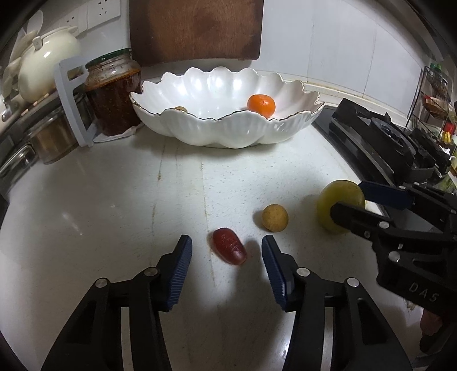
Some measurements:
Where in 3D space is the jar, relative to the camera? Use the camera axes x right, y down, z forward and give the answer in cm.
-17.0, -15.3, 19.0

